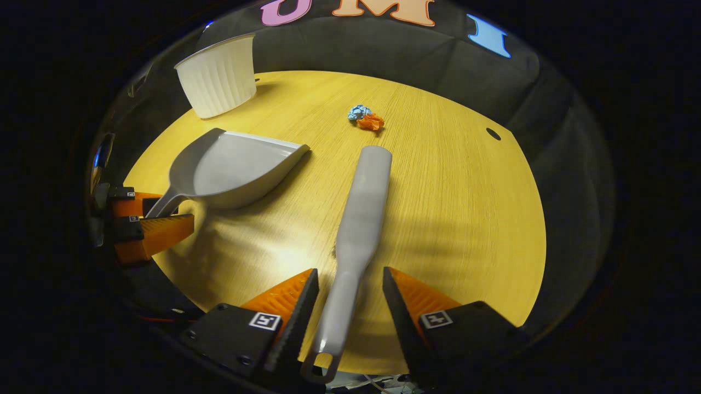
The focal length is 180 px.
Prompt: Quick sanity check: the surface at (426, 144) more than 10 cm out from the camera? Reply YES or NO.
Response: YES

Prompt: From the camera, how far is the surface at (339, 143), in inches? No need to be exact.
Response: That's 10 in.

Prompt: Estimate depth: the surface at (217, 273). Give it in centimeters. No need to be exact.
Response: Approximately 17 cm.

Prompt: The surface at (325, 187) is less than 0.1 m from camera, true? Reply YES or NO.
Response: NO

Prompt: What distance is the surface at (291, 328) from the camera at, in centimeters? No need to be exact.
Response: Its depth is about 7 cm.

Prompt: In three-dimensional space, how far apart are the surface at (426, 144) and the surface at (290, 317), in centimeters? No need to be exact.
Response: Around 32 cm.

